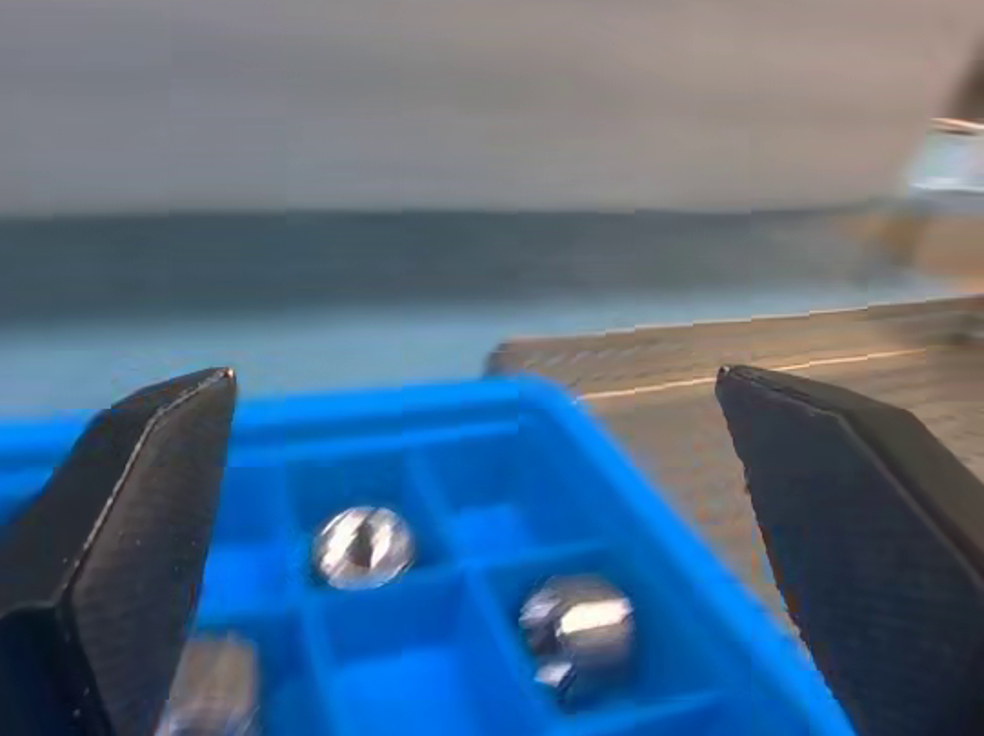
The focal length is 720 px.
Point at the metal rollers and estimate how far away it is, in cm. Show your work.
Location: (362, 544)
Opposite edges: (313, 547), (413, 547)
Apparent size = 413 − 313 = 100 px
True size ≈ 3.5 cm
Depth = focal length × true size / apparent size = 720 × 3.5 / 100 = 25.2 cm
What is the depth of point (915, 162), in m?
0.772
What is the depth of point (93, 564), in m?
0.061
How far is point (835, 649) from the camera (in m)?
0.075
